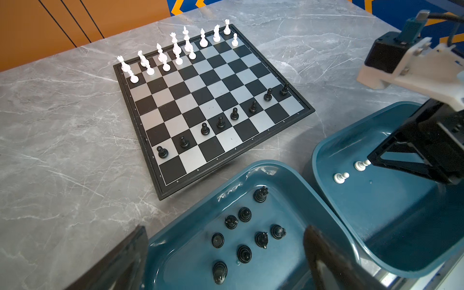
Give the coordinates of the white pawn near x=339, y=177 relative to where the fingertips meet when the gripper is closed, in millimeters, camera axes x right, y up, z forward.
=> (192, -5, 181)
